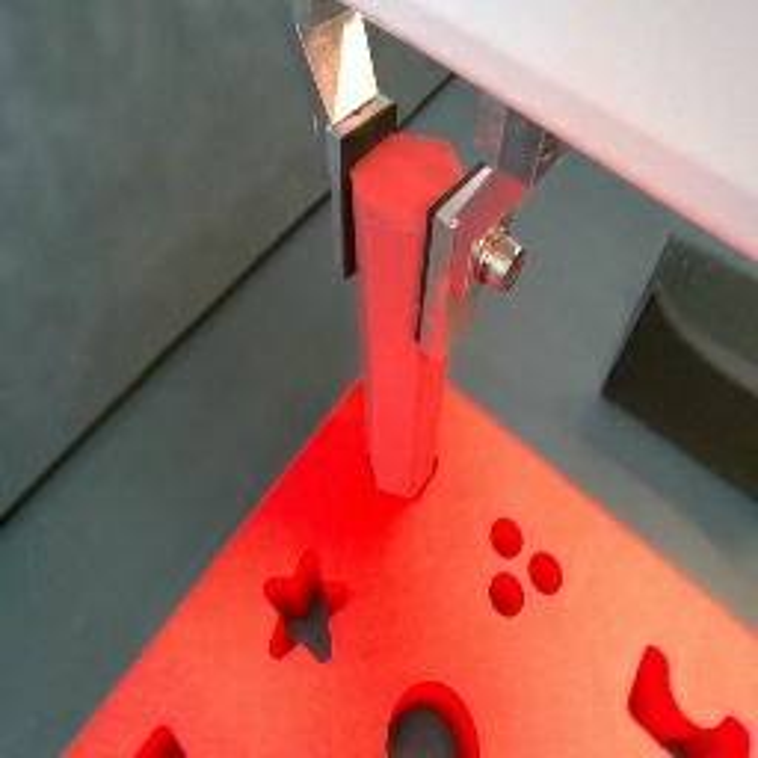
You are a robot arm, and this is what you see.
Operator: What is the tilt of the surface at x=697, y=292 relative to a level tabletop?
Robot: around 52 deg
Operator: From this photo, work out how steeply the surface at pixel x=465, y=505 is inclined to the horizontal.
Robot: around 0 deg
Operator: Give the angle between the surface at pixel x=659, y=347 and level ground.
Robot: around 90 deg
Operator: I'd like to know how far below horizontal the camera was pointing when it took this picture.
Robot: around 53 deg
